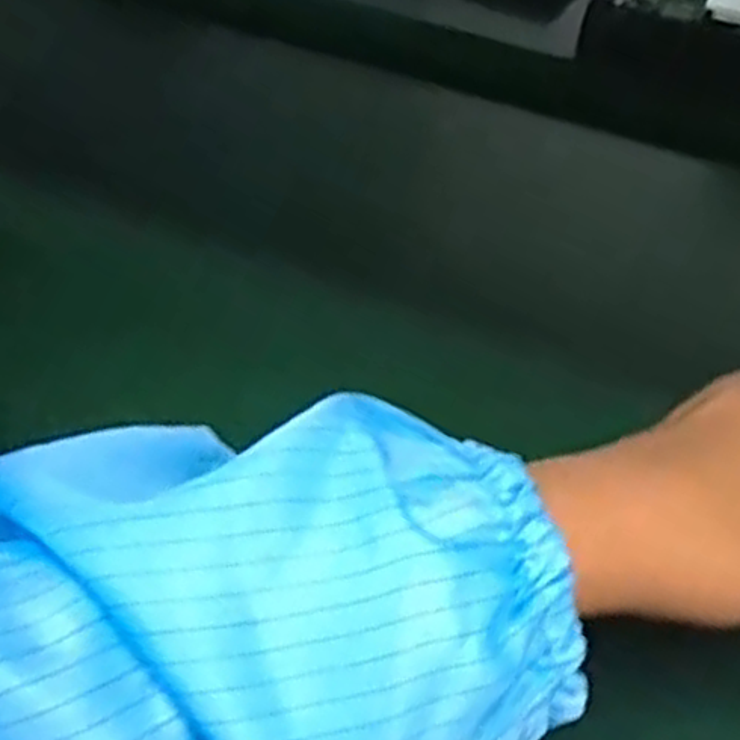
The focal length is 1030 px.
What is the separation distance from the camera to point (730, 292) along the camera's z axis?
0.903 m

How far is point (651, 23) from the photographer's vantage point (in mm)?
578

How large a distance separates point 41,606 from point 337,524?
0.057 meters

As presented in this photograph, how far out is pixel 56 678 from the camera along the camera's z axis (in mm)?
180

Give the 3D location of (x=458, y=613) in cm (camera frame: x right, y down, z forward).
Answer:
(1.7, 4.8, 20.2)

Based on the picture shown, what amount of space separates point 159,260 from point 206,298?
0.051 m

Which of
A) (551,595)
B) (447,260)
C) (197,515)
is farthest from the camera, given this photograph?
(447,260)

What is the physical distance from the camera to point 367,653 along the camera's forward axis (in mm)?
195

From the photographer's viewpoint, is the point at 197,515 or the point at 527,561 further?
the point at 527,561

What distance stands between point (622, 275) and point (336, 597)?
737 millimetres

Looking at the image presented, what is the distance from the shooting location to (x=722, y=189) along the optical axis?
89.7 cm

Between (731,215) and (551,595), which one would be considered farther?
(731,215)

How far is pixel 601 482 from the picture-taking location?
0.843 feet

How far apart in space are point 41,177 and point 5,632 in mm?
408

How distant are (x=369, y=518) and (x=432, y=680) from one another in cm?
3.3

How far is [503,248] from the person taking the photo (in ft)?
2.779

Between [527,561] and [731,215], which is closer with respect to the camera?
[527,561]

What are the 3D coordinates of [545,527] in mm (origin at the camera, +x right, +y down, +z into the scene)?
(38, 35, 227)

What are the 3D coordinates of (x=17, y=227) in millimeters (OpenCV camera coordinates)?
(-184, -74, 529)

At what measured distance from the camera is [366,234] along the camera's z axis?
2.562ft

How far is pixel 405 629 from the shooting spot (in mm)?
198

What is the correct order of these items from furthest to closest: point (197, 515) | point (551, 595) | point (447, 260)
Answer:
point (447, 260)
point (551, 595)
point (197, 515)

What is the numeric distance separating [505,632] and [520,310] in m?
0.672
